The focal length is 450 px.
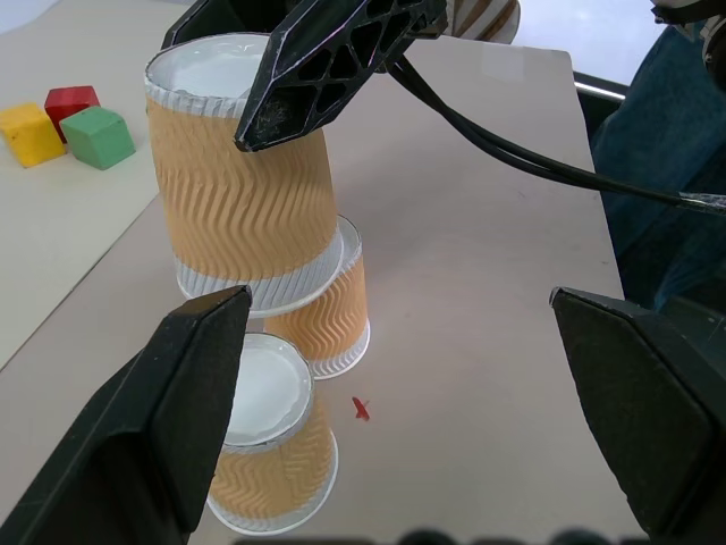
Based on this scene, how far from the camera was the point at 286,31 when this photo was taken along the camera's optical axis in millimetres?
113

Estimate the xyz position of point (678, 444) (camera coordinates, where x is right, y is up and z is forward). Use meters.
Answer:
(0.044, -0.024, 0.062)

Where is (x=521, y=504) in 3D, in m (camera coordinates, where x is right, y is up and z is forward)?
(0.082, -0.120, 0.231)

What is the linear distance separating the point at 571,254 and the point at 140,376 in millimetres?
363

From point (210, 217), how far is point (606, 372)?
126 millimetres

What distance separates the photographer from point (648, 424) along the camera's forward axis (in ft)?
0.226

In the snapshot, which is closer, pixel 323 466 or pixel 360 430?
pixel 323 466

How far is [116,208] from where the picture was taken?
385 millimetres

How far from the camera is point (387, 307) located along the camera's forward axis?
32.0 cm

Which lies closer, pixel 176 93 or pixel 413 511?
pixel 176 93

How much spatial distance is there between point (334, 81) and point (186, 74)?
0.051m

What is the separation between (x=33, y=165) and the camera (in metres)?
0.423

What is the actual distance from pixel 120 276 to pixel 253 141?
261mm

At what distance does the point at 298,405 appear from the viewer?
6.86 inches

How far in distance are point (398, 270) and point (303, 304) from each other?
0.557 ft

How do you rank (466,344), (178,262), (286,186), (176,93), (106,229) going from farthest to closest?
(106,229) > (466,344) > (178,262) > (286,186) > (176,93)

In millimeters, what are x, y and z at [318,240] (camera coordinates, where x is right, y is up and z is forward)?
(-18, 13, 179)

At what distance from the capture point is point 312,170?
0.160m

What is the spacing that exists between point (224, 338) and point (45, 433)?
238 mm

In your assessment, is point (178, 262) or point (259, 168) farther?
point (178, 262)

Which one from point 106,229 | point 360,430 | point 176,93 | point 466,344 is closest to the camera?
point 176,93

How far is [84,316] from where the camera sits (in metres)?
0.305

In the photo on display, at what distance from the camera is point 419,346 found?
29.8 cm
